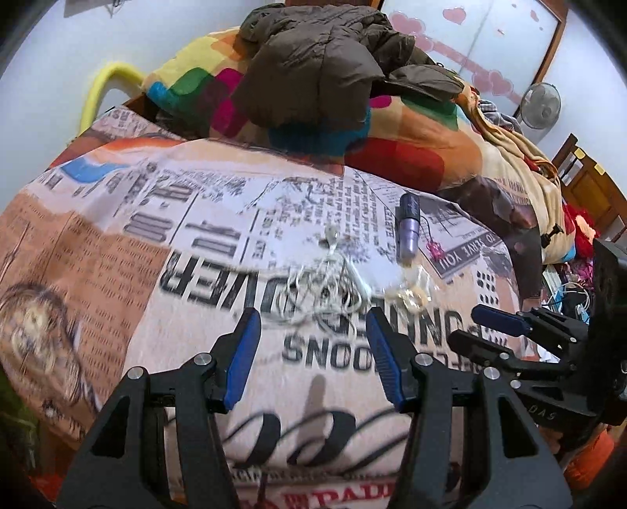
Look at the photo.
Which has the lower depth value, point column 390, row 448 or point column 415, row 154? point column 390, row 448
How much farther than point column 468, row 249 is point column 488, row 198 from the camera, in m? roughly 0.076 m
Relative to point column 274, row 378, how far back does point column 203, row 190 sit, in m? roughly 0.089 m
distance from camera to point column 216, row 61, in m? roughly 0.396 m
